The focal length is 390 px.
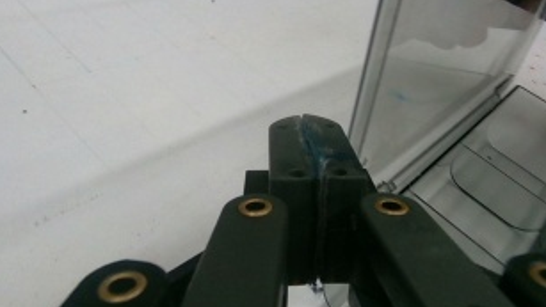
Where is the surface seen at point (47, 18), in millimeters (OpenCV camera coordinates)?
(-145, -87, 255)

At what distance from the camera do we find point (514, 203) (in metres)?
0.227

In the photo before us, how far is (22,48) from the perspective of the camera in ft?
0.751

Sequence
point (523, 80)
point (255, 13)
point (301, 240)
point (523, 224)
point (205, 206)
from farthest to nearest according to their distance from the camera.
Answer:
point (523, 80) → point (255, 13) → point (523, 224) → point (205, 206) → point (301, 240)

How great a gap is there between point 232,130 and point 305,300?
0.338 ft

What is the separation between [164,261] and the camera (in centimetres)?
15.5

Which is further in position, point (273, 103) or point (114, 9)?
point (114, 9)

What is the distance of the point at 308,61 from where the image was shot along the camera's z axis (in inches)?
11.34

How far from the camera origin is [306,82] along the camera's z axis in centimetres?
26.8

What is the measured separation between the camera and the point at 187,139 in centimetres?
20.6

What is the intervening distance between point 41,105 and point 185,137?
0.075m

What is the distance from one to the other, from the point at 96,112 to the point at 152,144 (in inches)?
1.42

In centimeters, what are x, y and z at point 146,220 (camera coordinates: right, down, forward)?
(-5.5, 2.9, 16.7)

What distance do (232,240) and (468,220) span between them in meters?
0.183

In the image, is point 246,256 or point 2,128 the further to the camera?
point 2,128

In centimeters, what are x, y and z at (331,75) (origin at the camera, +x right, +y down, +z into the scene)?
(4.3, -5.6, 28.2)

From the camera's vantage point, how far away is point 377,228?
71 mm

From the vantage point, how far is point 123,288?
62 mm

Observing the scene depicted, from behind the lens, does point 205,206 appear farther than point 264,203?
Yes

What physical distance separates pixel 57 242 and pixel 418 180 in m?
0.184

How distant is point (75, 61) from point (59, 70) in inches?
0.48

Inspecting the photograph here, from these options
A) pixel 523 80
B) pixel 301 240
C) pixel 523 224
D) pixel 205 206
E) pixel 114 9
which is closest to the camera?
pixel 301 240

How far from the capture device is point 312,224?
0.084 meters
